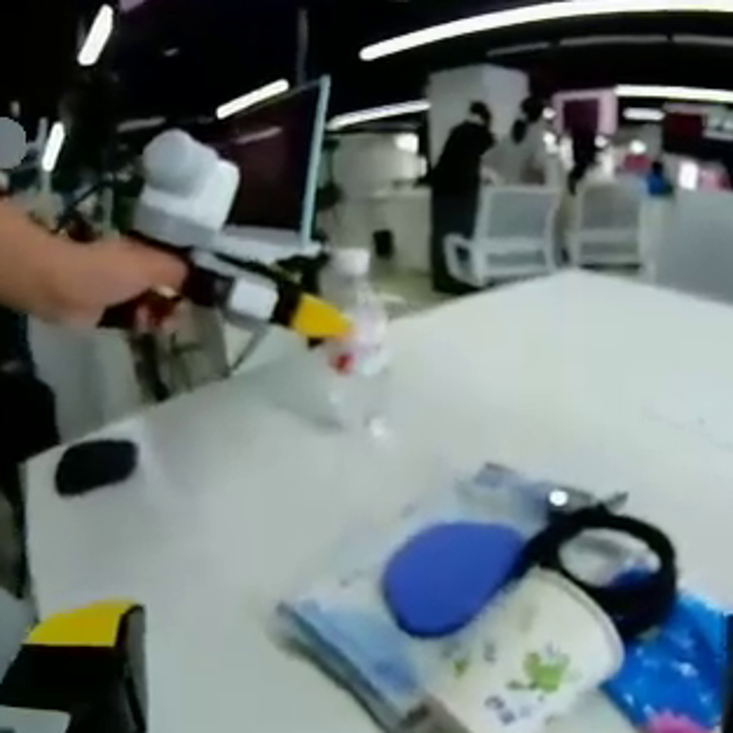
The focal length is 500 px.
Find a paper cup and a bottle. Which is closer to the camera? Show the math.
Paper cup: at (542, 647), depth ≈ 19.6 cm
Bottle: at (354, 354), depth ≈ 45.3 cm
Comparison: 19.6 < 45.3
Closer: paper cup
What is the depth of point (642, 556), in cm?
31.6
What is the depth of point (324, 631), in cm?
25.1
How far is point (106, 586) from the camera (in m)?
0.295
